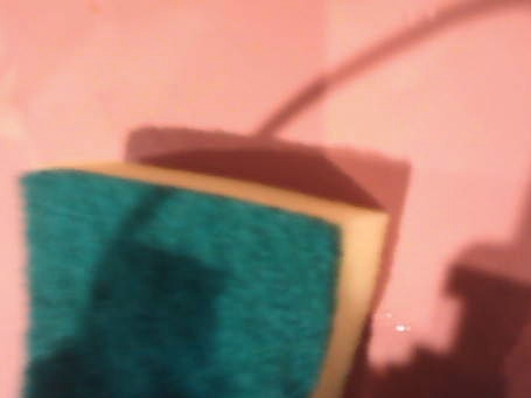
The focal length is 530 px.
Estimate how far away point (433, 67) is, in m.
0.096
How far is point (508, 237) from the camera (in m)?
0.092
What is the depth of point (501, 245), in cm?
9.2
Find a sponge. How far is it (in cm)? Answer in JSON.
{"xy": [194, 297], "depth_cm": 9.8}
